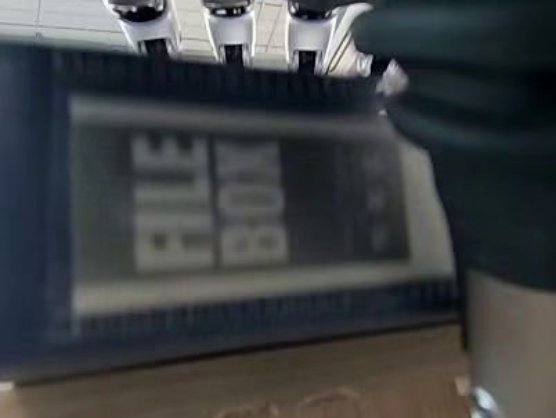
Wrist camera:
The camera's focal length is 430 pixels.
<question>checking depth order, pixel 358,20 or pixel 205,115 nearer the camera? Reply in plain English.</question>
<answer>Between pixel 358,20 and pixel 205,115, the one closer to the camera is pixel 358,20.</answer>
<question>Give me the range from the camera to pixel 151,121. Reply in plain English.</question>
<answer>Pixel 151,121 lies at roughly 0.084m from the camera.</answer>
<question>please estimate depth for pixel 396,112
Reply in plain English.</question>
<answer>The estimated depth of pixel 396,112 from the camera is 0.067m.</answer>
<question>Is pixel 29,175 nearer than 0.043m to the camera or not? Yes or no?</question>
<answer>no</answer>
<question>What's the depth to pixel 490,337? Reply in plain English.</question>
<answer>Pixel 490,337 has a depth from the camera of 0.074m.</answer>
